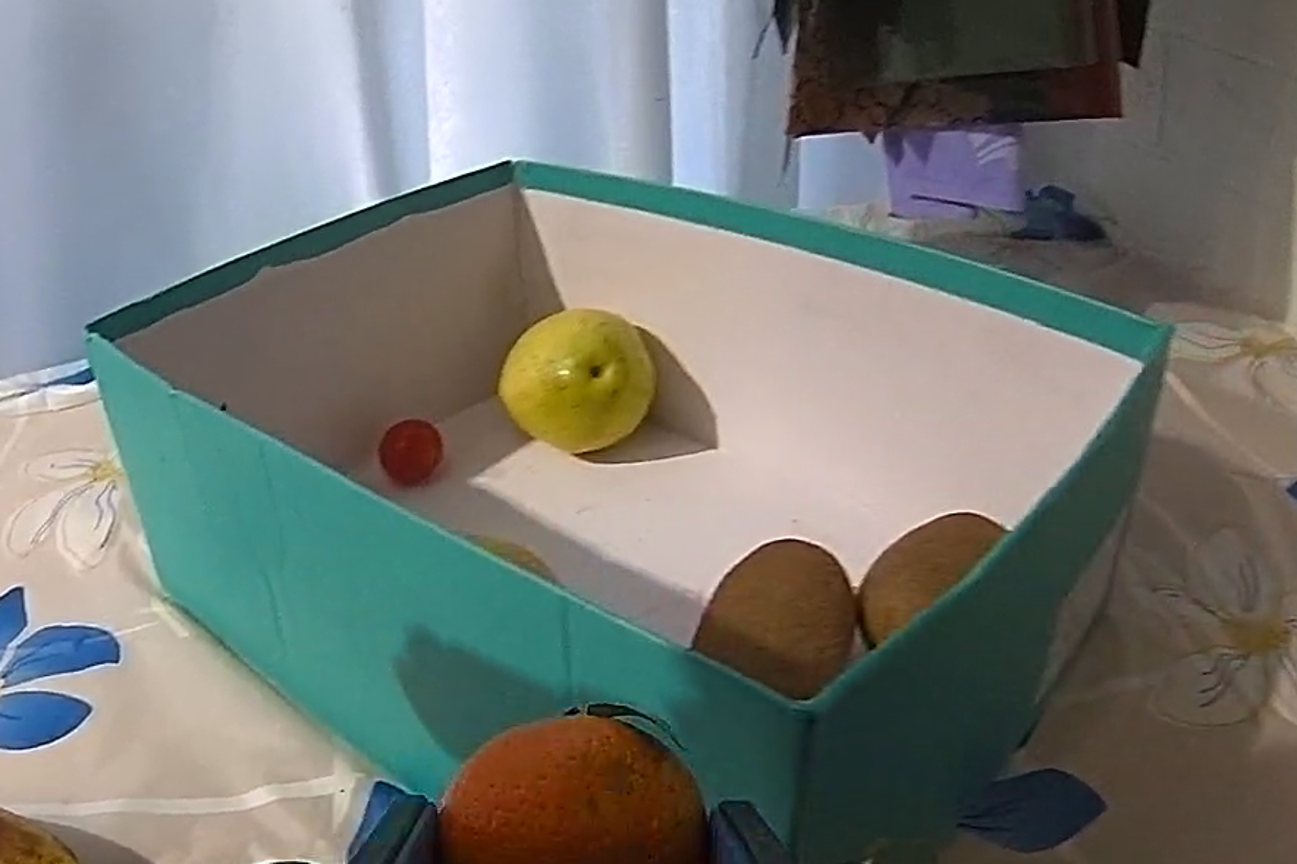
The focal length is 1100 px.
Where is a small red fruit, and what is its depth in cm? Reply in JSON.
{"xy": [410, 448], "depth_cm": 44.1}
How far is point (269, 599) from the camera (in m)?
0.32
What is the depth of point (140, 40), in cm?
54.0
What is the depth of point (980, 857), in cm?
27.9
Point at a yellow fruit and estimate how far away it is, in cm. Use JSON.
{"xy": [578, 379], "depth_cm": 41.9}
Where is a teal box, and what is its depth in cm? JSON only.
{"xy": [498, 602], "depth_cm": 22.3}
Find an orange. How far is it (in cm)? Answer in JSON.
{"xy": [574, 845], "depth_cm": 12.1}
